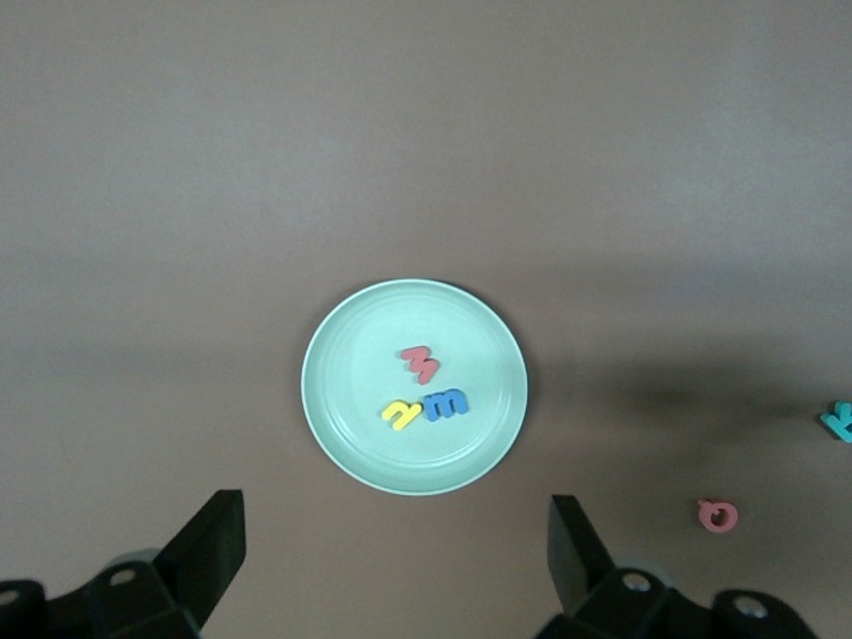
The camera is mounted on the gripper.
The width across the green plate works out to 20.1 cm.
